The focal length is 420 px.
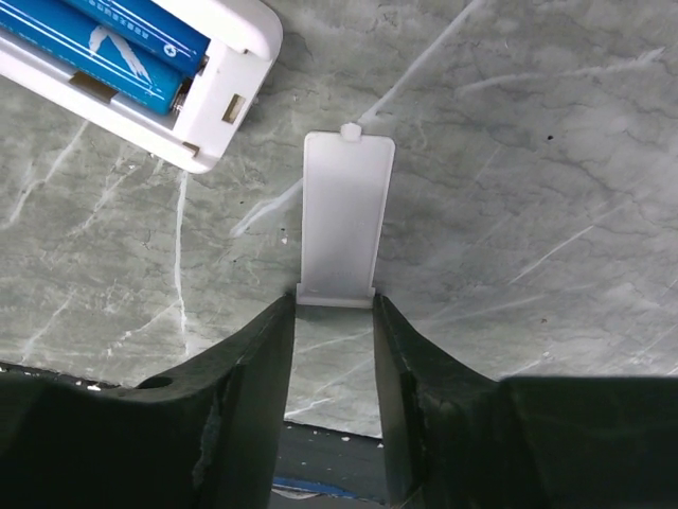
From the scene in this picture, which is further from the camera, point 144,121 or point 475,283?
point 475,283

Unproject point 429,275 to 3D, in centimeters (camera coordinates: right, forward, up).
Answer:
(2.8, 14.1, -0.8)

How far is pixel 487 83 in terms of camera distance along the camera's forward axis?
100 millimetres

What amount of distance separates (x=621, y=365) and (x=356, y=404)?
0.116m

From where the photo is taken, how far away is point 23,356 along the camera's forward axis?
172 millimetres

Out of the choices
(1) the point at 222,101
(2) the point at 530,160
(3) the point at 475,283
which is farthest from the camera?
(3) the point at 475,283

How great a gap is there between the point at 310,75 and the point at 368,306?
3.20 inches

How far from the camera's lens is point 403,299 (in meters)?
0.149

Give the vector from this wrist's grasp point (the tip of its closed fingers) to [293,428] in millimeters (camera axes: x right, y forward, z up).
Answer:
(-21, 58, -70)

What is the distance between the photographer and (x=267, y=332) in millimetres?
103

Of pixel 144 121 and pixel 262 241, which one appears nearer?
pixel 144 121

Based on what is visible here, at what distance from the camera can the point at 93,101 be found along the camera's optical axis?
82 mm

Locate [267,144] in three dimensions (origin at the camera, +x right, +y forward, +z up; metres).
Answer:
(-0.021, 0.111, 0.029)

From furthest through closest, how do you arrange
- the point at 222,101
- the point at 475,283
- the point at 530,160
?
the point at 475,283 → the point at 530,160 → the point at 222,101

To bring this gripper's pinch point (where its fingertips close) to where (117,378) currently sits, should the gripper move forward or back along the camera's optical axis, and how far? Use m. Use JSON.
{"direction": "forward", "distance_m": 0.032}

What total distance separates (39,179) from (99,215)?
18 mm

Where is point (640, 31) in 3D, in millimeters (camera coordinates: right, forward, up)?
(66, 93, 50)

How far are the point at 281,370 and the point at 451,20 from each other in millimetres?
96

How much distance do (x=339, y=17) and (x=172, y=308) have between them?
0.113 m

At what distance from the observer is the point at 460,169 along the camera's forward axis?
11.5 cm

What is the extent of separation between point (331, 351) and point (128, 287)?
0.079 meters

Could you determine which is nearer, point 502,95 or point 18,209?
point 502,95

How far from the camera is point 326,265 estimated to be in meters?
0.137

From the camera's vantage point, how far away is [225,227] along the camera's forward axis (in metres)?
0.128

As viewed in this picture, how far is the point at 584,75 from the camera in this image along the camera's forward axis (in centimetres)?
9.9

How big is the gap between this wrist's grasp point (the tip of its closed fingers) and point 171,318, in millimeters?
61

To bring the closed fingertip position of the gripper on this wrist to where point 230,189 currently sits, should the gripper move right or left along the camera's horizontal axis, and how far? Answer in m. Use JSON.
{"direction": "left", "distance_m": 0.028}
